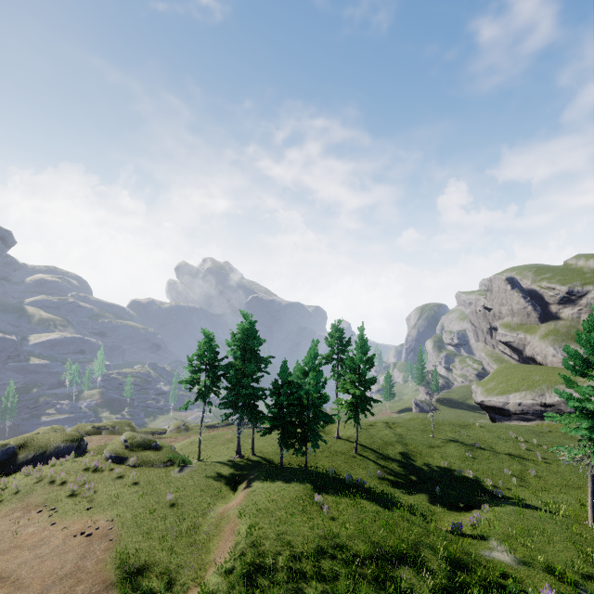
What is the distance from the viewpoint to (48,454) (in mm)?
27906

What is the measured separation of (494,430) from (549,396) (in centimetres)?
1432

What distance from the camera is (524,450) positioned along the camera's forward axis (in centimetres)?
3309

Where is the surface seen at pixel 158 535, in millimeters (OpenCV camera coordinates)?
(-8278, 14258, 17719)

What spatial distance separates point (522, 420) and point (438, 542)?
141 feet

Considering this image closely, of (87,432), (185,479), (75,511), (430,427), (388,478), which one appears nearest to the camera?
(75,511)

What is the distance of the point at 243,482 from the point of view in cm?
2305

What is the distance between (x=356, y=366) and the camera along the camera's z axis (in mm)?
29688

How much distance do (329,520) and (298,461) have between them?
1188 centimetres

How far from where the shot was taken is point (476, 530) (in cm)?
1722

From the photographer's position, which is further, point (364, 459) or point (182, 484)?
point (364, 459)

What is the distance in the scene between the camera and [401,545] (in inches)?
611

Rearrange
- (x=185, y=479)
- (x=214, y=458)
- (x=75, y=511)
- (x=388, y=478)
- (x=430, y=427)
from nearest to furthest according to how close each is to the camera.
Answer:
(x=75, y=511) → (x=185, y=479) → (x=388, y=478) → (x=214, y=458) → (x=430, y=427)

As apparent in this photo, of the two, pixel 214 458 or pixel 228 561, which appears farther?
pixel 214 458

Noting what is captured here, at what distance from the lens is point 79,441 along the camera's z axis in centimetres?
2967

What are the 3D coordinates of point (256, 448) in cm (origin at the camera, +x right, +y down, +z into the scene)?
(-419, 1574, 3081)

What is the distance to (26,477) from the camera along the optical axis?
2495 centimetres

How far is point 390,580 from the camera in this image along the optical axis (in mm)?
13320

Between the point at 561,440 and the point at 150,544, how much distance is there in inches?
1818

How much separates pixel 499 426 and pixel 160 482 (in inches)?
1652

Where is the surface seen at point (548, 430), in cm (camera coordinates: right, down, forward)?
(3413, 1811, 4038)

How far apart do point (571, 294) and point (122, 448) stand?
81.6 metres

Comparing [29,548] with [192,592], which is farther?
[29,548]
